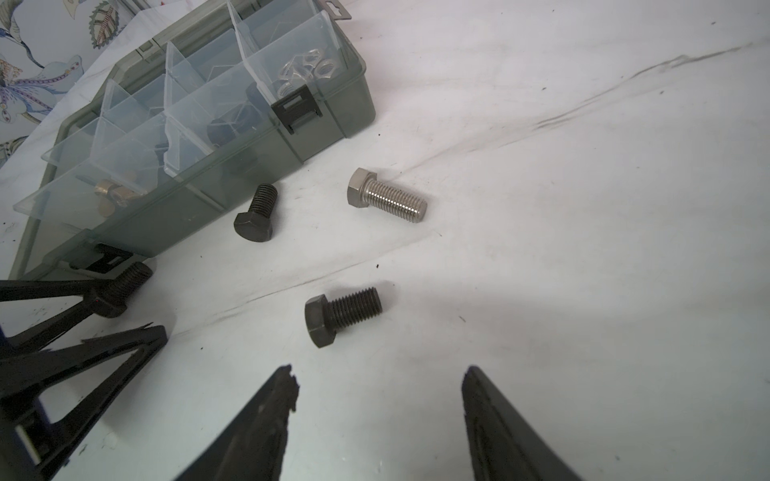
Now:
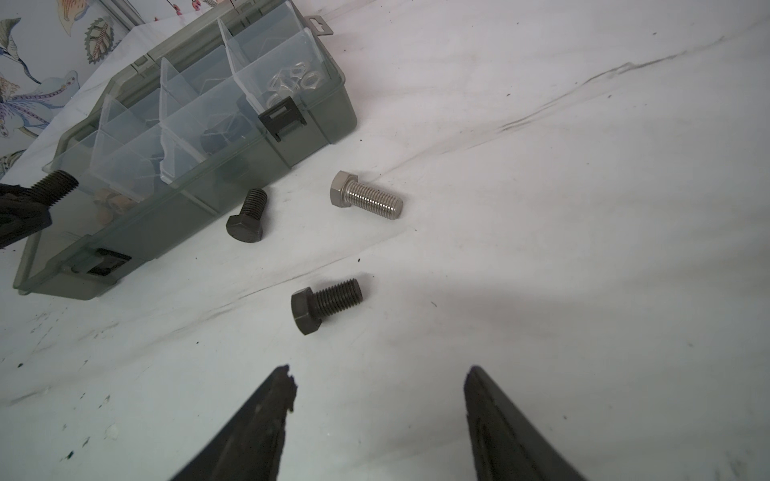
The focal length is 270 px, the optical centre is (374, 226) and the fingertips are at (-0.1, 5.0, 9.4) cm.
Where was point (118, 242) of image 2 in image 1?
[119, 237]
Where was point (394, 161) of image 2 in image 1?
[416, 158]
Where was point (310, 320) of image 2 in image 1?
[325, 332]
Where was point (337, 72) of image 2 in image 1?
[357, 59]
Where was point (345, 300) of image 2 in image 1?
[364, 310]
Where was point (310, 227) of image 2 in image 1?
[324, 227]
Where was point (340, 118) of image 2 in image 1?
[357, 111]
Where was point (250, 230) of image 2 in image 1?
[260, 229]
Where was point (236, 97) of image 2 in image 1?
[245, 85]
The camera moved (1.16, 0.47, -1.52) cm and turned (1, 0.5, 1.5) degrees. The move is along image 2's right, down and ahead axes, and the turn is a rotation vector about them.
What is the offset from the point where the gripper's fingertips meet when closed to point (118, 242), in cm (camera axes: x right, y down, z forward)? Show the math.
Match in image 1: (119, 237)
Lens distortion: small
With the camera's turn undone = (119, 237) rotated by (-1, -0.5, -1.5) degrees = (115, 249)
Parallax in y = 249 − 242 = 7 px, too small to triangulate
Depth by eye ≈ 21.3 cm
Right of the camera = (x − centre x) × depth / focal length = (118 − 374) × 21.3 / 270 = -20.2 cm
Down from the camera = (y − centre y) × depth / focal length = (242 − 226) × 21.3 / 270 = 1.3 cm
From the fingertips = (right, down, depth) − fingertips = (-20.2, 1.3, 21.3) − (-0.1, 5.0, 9.4) = (-20.1, -3.7, 11.9) cm
If I closed now, would that point be between the fingertips? no
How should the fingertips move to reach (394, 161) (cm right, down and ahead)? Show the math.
Match in image 1: (416, 158)
Lens distortion: small
With the camera's turn undone = (416, 158) rotated by (-1, -0.5, -1.5) degrees = (412, 162)
Parallax in x = 412 − 394 = 18 px
Pixels from centre = 412 − 374 = 38 px
Depth = (focal length × move right − pixels from centre × move ahead) / parallax = (270 × 1.16 − 38 × (-1.52)) / 18 = (313.2 − (-57.76)) / 18 = 370.96 / 18 = 20.6 cm
Right of the camera ≈ 1.5 cm
Down from the camera ≈ -4.7 cm
From the fingertips = (right, down, depth) − fingertips = (1.5, -4.7, 20.6) − (-0.1, 5.0, 9.4) = (1.6, -9.7, 11.2) cm
If I closed now, would that point be between the fingertips? no
